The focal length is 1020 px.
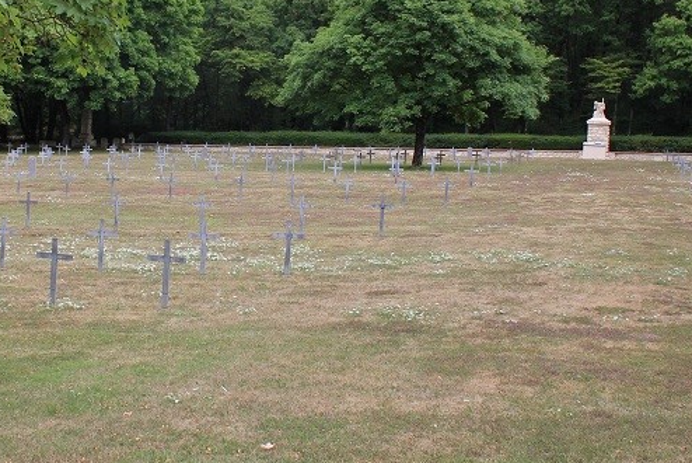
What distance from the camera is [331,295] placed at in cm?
1529

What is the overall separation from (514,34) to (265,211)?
76.1ft

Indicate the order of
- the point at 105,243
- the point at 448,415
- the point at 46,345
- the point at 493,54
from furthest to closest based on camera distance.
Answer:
1. the point at 493,54
2. the point at 105,243
3. the point at 46,345
4. the point at 448,415

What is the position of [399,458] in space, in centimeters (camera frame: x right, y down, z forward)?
(39, 170, 799)

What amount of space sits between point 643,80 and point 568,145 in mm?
8198

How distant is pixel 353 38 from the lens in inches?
1805

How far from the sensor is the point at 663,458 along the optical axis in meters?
8.25

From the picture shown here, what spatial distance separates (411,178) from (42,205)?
52.5ft

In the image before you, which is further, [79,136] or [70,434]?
[79,136]

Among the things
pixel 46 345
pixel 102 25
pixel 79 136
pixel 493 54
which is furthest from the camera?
pixel 79 136

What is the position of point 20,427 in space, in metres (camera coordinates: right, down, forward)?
(-2.71, 1.63, 8.43)

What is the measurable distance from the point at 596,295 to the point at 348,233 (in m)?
8.74

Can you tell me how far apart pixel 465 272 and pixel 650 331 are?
15.9 feet

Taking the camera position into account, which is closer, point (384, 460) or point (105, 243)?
point (384, 460)

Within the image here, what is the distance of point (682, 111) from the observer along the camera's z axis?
7646cm

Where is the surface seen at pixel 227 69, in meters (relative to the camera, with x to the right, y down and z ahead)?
(-8.81, -12.07, 75.28)

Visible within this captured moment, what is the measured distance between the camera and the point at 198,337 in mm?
12222

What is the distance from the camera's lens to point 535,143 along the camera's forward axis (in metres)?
67.9

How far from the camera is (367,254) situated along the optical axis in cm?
1987

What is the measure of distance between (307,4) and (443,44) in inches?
1310

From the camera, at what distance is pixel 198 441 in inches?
324

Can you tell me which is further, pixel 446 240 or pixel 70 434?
pixel 446 240

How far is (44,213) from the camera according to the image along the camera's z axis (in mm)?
26693
